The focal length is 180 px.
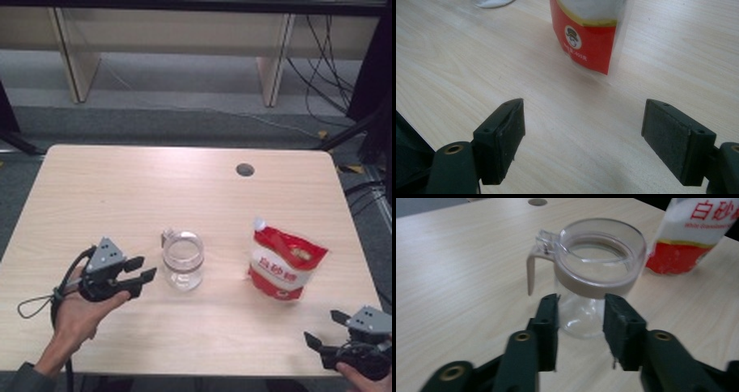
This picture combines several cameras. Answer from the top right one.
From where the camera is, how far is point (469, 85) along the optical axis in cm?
18.2

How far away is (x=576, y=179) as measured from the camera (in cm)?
12.4

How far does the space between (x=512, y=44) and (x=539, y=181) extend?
0.522 feet

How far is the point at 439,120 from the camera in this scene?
15.9 cm

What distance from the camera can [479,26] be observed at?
0.783 ft

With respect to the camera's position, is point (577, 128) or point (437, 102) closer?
point (577, 128)

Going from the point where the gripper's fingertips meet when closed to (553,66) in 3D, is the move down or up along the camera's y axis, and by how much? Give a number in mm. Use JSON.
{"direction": "up", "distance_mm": 39}

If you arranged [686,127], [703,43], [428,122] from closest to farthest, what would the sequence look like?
[686,127] → [428,122] → [703,43]

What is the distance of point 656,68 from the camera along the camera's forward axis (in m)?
0.180

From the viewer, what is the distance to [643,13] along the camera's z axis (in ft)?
0.775

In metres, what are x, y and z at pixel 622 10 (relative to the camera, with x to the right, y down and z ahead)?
(0.038, -0.059, 0.119)

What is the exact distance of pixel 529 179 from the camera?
0.126 m

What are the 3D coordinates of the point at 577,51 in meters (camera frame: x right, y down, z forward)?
(0.010, -0.043, 0.165)

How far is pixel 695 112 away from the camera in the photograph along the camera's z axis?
0.148 meters

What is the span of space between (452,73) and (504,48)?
0.063 metres

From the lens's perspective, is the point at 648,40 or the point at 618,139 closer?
the point at 618,139

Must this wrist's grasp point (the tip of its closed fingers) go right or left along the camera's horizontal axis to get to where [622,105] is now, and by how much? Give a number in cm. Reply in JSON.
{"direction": "right", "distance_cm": 4.1}

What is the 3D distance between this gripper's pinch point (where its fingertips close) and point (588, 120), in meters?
0.041

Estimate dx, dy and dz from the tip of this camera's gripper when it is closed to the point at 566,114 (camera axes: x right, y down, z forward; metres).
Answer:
(-0.010, 0.009, 0.042)

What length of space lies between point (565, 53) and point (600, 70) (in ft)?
0.170

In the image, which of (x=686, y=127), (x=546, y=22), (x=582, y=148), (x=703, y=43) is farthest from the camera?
(x=546, y=22)

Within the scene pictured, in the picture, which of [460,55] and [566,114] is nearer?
[566,114]

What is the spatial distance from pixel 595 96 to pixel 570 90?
2.5 cm

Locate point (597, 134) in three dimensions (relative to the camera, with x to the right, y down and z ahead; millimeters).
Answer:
(24, 30, 142)

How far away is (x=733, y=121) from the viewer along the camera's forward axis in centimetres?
14.2

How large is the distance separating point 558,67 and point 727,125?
156 millimetres

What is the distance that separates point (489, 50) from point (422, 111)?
0.307 feet
